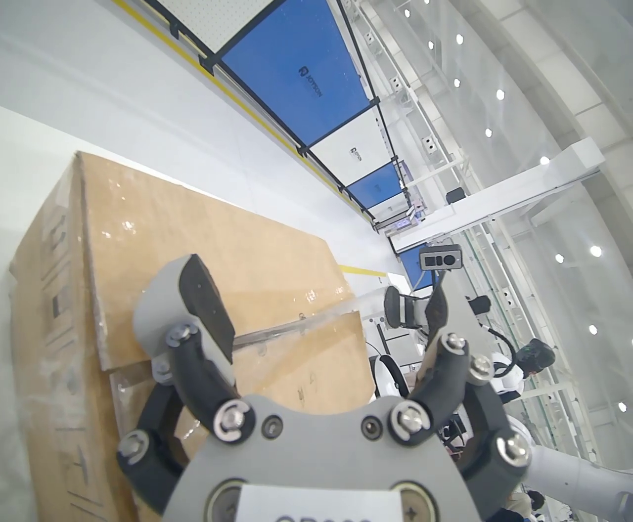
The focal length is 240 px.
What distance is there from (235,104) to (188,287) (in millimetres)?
2497

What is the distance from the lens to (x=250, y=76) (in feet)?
6.712

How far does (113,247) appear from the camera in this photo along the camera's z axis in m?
0.112

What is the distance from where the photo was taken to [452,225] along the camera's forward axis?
213.08 inches

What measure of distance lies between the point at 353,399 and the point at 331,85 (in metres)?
2.860

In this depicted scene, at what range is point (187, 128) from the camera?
1.391m

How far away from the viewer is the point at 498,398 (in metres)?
0.072

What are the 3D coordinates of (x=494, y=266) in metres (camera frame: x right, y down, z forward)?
(4.597, 0.142, 6.195)

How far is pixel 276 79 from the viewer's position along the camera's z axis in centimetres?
214.7

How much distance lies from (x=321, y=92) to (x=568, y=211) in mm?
5360

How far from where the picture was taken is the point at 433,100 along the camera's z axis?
5657 mm

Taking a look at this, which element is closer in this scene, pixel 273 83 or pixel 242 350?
pixel 242 350

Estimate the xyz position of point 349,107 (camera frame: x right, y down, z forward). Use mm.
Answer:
(305, -1773, 2679)

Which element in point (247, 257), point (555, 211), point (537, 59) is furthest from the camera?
point (555, 211)

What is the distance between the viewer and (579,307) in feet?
15.502

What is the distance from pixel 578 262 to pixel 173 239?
22.801 feet

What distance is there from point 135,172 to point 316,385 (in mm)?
213

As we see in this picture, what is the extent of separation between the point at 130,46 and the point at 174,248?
6.134 feet

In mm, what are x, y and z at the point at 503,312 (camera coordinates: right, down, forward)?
(4722, 1356, 6004)

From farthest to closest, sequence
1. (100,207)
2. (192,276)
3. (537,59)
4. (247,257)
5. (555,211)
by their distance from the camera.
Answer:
1. (555,211)
2. (537,59)
3. (247,257)
4. (100,207)
5. (192,276)

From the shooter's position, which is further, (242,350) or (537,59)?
(537,59)

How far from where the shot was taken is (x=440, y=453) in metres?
0.053
